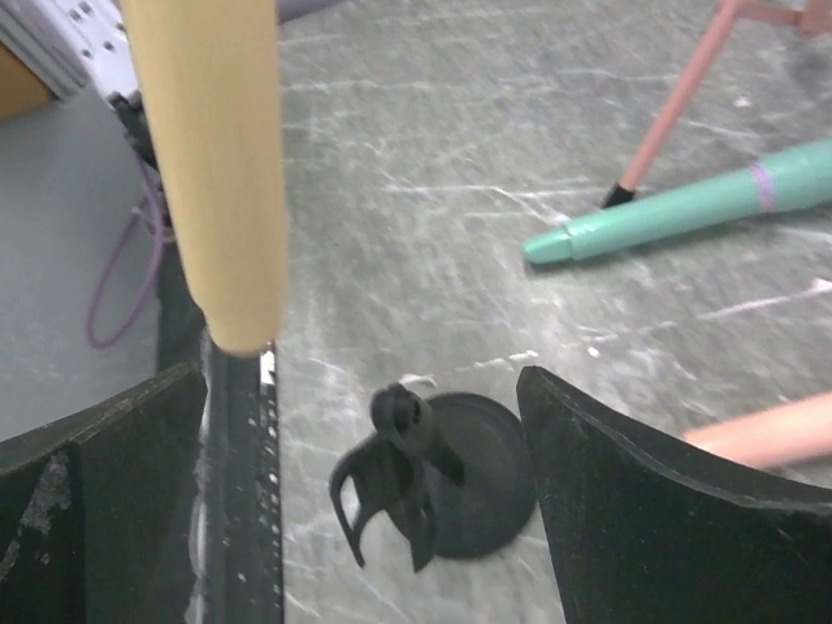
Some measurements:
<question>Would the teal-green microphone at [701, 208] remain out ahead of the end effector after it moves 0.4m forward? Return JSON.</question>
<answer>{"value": false}</answer>
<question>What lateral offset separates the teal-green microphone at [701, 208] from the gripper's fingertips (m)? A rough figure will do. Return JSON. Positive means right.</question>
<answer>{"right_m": 0.24}</answer>
